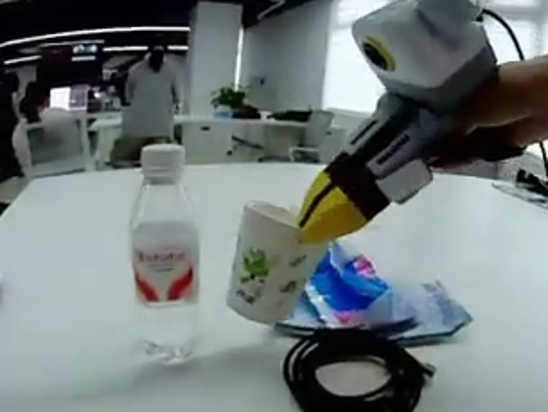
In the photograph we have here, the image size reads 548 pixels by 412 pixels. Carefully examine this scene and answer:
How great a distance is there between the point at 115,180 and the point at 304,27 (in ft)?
17.414

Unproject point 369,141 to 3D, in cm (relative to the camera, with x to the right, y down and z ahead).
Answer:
(6.5, -4.6, 25.6)

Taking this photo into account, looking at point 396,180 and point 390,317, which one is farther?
point 390,317

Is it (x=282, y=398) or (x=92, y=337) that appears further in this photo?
(x=92, y=337)

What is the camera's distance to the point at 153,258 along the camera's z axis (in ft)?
0.854

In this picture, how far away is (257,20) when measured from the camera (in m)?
6.759

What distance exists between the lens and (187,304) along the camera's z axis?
0.281 metres

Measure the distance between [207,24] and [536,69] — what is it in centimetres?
634.0

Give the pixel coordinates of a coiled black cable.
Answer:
(356, 378)

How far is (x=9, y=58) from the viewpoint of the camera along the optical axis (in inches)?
179.34

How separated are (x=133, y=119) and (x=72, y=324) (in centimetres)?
263.6

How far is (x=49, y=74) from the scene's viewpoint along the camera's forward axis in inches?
108.05

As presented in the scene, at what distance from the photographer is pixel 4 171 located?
3317 millimetres

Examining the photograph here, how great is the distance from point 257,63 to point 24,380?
7167mm

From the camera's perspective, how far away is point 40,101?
217.6 centimetres

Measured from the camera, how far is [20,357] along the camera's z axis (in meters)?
0.275

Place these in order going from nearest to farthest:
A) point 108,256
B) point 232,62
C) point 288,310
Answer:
point 288,310 → point 108,256 → point 232,62

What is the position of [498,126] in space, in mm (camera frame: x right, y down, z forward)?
(154, -63, 231)

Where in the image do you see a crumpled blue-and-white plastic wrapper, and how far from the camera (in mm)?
(369, 297), 362 mm
